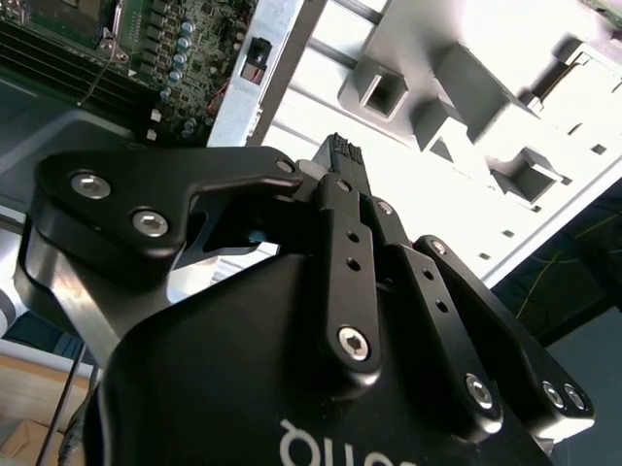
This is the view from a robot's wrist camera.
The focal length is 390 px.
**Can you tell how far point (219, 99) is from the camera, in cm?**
33.7 centimetres

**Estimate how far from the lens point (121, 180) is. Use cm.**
8.0 centimetres

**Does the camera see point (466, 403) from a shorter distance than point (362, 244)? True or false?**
True

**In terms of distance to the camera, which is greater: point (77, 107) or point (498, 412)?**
Point (77, 107)

